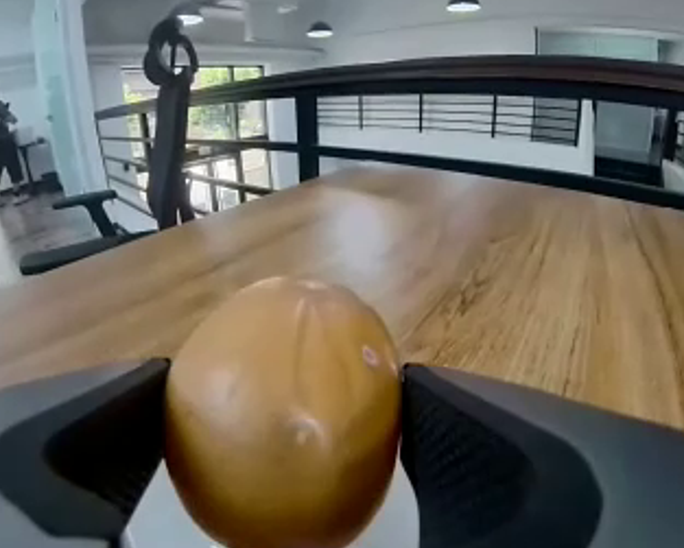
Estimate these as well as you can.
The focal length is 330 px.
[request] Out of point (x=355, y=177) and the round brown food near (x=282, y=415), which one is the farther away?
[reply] Farther: point (x=355, y=177)
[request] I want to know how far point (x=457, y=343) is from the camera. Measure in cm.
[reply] Maybe 23.5 centimeters.
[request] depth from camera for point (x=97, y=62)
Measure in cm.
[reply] I'd say 339.6 centimeters.
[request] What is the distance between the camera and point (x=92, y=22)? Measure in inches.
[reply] It's roughly 118.3 inches from the lens.
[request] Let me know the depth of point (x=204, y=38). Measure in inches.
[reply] Roughly 165.6 inches.
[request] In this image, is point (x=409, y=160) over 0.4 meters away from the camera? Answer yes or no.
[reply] yes
